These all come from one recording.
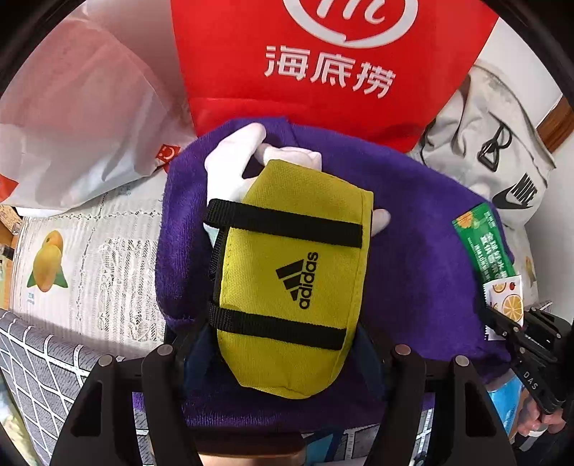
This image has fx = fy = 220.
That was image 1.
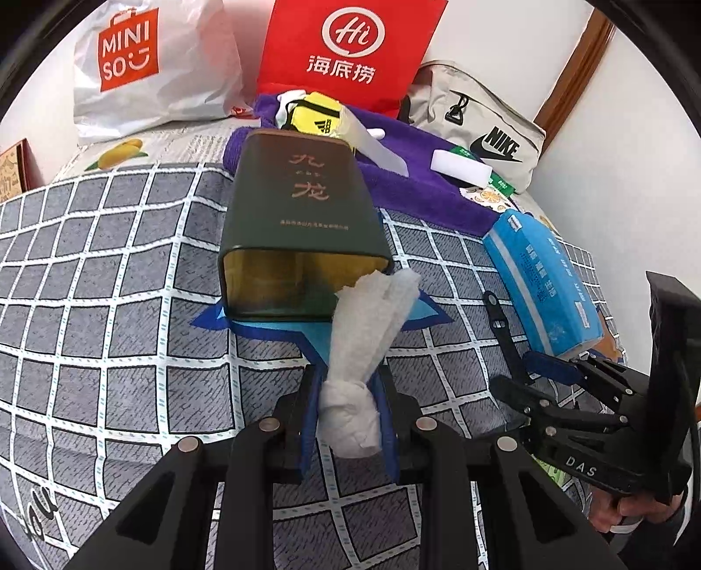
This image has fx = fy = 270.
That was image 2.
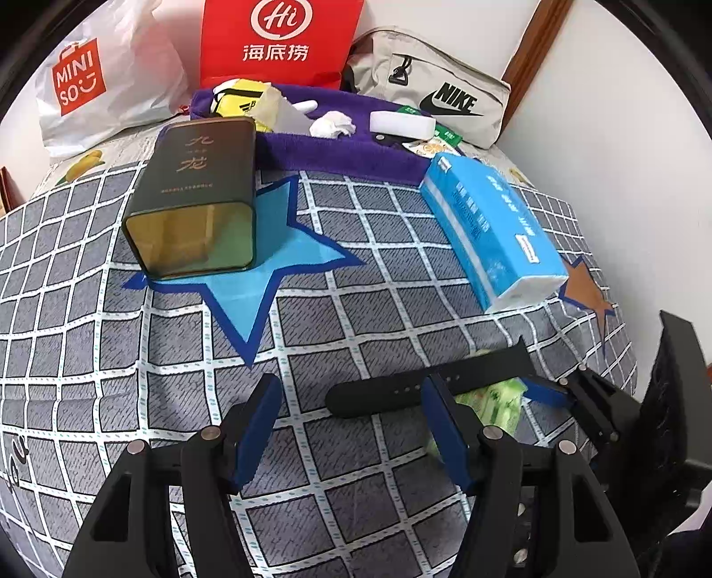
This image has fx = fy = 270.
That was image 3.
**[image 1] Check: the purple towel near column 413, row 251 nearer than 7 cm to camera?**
no

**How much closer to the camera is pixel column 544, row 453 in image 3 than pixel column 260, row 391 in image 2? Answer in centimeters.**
6.3

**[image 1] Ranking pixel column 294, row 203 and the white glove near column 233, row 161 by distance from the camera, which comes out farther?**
white glove near column 233, row 161

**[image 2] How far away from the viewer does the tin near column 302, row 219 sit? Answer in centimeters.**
11.3

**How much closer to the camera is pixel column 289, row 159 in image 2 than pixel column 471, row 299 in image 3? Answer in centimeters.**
7.8

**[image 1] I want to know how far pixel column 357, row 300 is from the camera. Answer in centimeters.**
9.6

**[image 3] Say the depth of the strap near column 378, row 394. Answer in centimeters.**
14.3

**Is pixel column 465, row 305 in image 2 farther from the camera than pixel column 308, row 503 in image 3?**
yes

